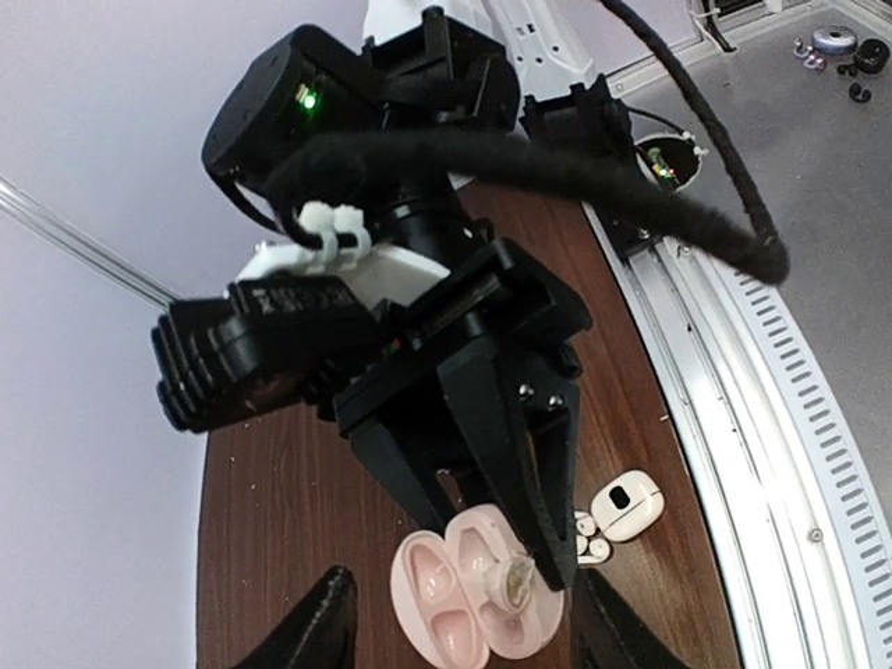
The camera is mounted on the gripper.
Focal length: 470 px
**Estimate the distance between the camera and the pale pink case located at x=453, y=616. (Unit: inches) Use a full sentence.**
Looking through the camera, the pale pink case located at x=453, y=616 is about 4.9 in away.

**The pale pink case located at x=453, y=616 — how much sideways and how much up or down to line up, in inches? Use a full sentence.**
Depth aside, aligning with the pale pink case located at x=453, y=616 needs a move of 0.1 in to the left and 1.5 in down.

